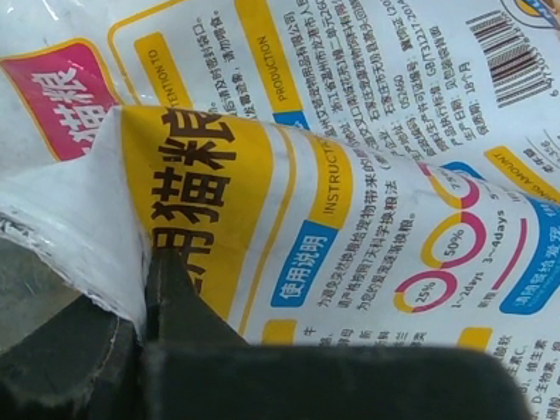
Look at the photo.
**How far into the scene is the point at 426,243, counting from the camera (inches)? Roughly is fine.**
Roughly 7 inches

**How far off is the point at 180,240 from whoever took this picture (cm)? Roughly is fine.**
Roughly 15 centimeters

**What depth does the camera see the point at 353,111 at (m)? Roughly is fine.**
Roughly 0.20 meters

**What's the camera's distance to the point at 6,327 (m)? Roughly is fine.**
Roughly 0.17 meters

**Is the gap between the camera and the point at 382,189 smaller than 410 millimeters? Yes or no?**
Yes

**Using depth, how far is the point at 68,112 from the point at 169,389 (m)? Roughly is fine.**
Roughly 0.13 meters

